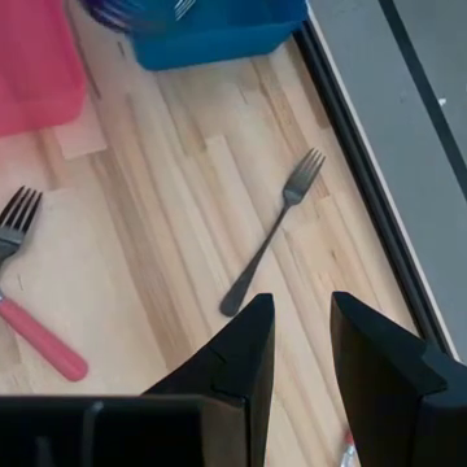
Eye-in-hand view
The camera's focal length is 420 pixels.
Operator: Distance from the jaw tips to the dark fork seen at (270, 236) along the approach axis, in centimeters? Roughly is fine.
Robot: In the pointing direction, the distance still to close between the jaws and the dark fork seen at (270, 236) is 33 centimeters.
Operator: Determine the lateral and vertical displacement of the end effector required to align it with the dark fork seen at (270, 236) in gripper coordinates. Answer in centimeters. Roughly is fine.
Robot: The in-plane displacement from the gripper axis to the dark fork seen at (270, 236) amounts to 1 centimeter left and 10 centimeters down.
